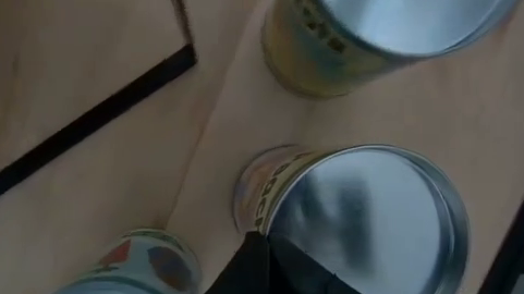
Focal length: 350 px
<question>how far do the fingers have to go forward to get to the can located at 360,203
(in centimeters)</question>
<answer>around 0.5 cm</answer>
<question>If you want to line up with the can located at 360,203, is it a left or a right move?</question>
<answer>right</answer>
